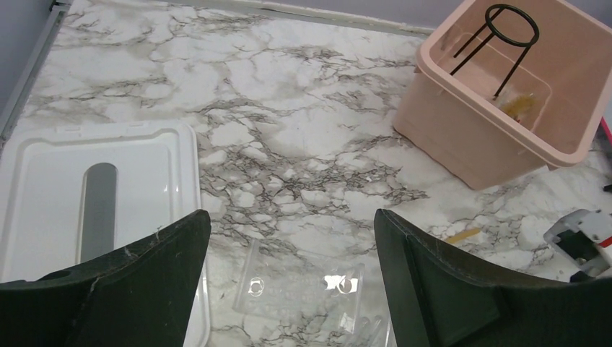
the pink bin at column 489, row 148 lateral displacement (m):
right 0.23
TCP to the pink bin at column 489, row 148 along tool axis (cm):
19
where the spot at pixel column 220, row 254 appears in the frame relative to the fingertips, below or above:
below
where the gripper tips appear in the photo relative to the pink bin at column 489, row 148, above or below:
below
